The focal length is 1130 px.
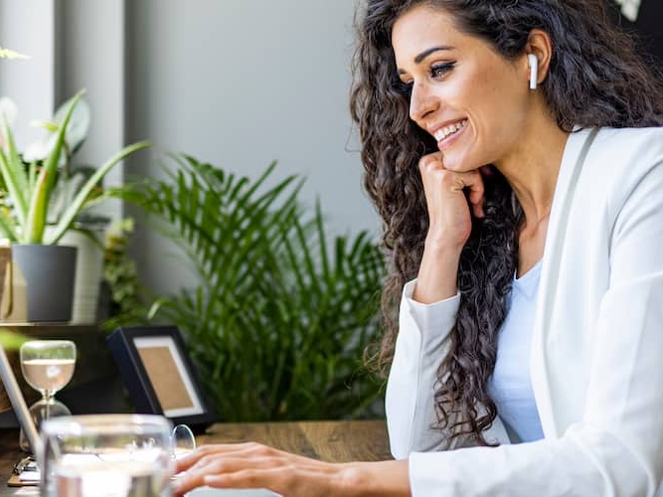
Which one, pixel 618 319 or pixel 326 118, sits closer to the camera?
pixel 618 319

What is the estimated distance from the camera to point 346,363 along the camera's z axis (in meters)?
3.34

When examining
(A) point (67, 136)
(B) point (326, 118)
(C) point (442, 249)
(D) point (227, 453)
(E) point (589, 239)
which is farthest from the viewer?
(B) point (326, 118)

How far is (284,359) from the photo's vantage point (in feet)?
10.8

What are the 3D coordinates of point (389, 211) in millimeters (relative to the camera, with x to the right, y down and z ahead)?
(105, -68, 2062)

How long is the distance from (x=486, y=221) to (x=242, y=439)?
65cm

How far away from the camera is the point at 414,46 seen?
179 cm

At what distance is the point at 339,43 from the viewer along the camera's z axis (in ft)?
12.2

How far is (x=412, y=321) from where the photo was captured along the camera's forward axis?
179 centimetres

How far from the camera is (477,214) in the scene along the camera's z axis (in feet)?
6.42

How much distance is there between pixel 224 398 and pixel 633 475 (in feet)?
6.95

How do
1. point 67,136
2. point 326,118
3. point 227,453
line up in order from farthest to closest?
1. point 326,118
2. point 67,136
3. point 227,453

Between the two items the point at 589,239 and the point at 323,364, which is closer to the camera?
the point at 589,239

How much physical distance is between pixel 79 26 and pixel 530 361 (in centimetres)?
223

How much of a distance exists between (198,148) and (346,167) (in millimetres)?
481

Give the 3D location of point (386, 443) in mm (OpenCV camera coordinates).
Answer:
(104, 373, 2162)

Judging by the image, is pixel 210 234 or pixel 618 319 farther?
pixel 210 234

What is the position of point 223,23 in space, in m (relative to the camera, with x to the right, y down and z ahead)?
(-0.35, -0.72, 3.65)

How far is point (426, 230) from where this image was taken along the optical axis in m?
2.04

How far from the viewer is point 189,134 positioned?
3.62m

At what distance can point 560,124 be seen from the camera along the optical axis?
1.76 metres

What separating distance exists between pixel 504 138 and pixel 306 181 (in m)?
1.92

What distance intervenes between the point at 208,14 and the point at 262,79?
268mm
